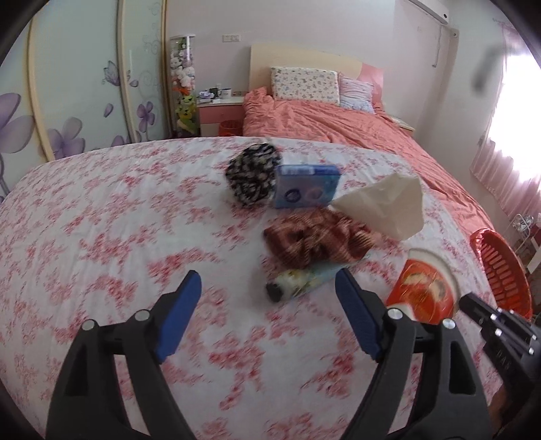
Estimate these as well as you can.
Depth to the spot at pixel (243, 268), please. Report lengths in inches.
about 7.3 in

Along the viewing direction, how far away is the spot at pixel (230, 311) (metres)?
about 0.153 m

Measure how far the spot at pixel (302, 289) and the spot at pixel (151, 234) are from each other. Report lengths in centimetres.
about 16.5 cm

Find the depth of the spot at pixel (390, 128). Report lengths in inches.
about 59.5 in

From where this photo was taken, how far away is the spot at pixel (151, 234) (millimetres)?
about 200 mm

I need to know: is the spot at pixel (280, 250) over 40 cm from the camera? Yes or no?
no

